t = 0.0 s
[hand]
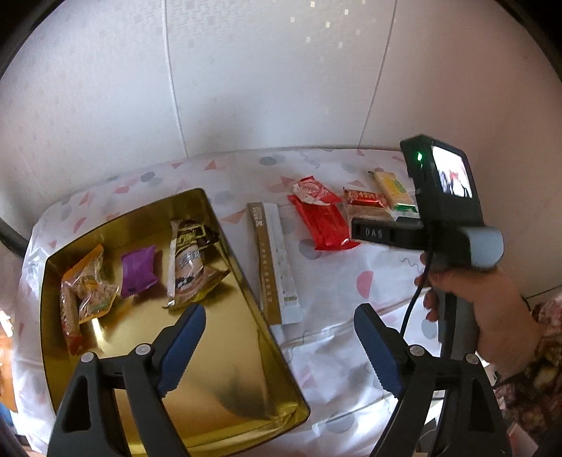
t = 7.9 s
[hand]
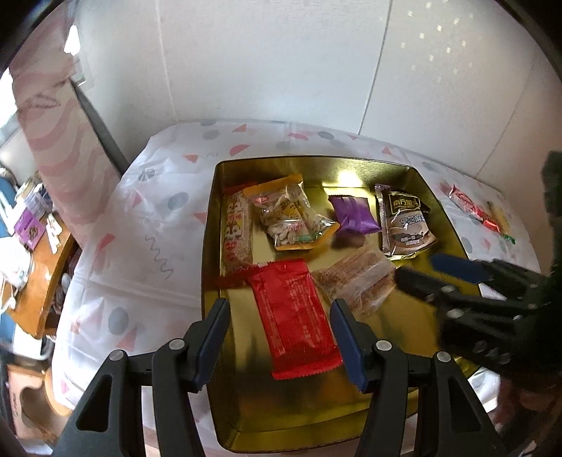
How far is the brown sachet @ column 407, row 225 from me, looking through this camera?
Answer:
22.0cm
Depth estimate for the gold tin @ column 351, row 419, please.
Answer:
13.7cm
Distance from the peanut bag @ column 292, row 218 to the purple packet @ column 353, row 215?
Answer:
7.1cm
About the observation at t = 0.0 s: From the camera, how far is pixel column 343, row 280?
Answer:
24.2cm
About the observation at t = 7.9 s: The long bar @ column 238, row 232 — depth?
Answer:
19.9cm
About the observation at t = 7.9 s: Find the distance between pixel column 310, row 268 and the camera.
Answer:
21.4cm
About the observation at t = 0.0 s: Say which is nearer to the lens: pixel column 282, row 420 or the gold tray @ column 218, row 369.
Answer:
pixel column 282, row 420
